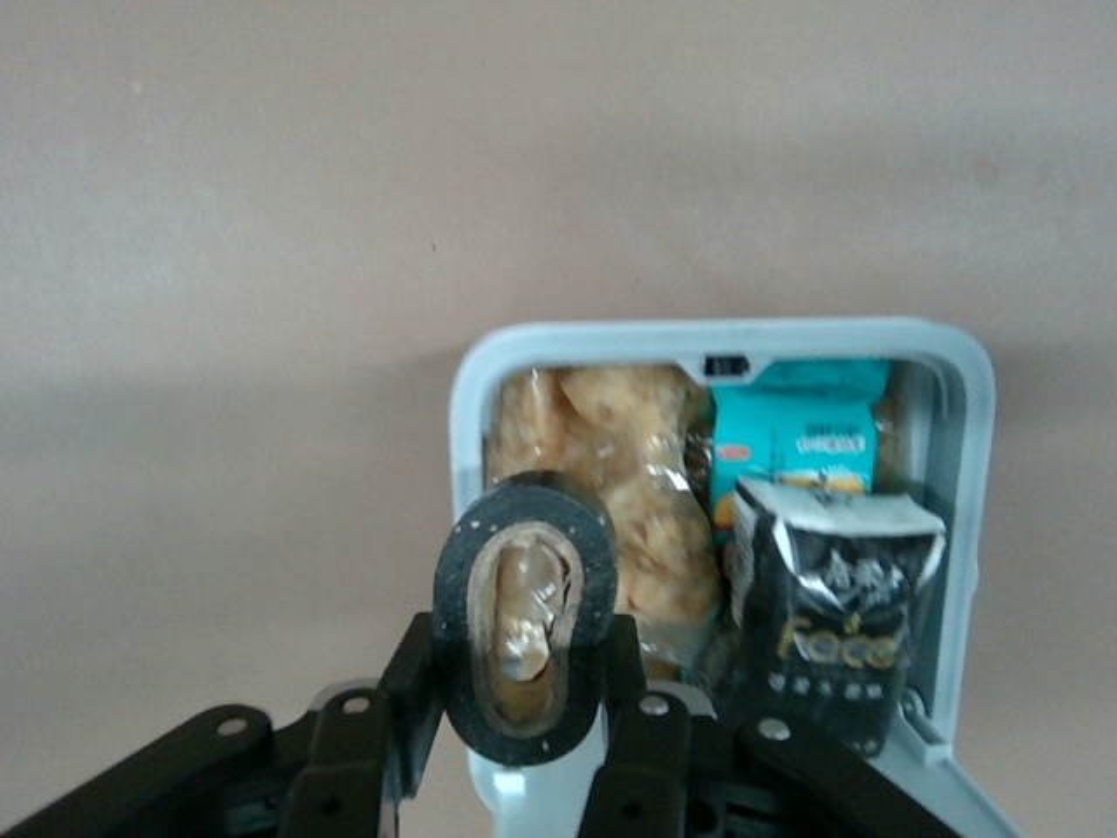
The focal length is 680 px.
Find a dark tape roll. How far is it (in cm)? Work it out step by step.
Location: (524, 503)
Edges: (500, 760), (541, 473)
Size in pixels = √((541 - 500)² + (760 - 473)²) = 290 px
True size ≈ 6.2 cm
Distance = focal length × true size / size in pixels = 680 × 6.2 / 290 = 14.5 cm
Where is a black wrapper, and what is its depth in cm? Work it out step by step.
Location: (838, 611)
Edges: (733, 602), (915, 632)
Size in pixels = √((915 - 733)² + (632 - 602)²) = 184 px
True size ≈ 5.0 cm
Distance = focal length × true size / size in pixels = 680 × 5.0 / 184 = 18.5 cm
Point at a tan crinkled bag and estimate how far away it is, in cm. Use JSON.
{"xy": [603, 437], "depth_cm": 19.6}
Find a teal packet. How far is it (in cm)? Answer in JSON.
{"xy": [794, 437], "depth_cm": 19.5}
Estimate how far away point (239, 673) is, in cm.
31.0
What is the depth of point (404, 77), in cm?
27.2
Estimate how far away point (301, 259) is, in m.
0.281
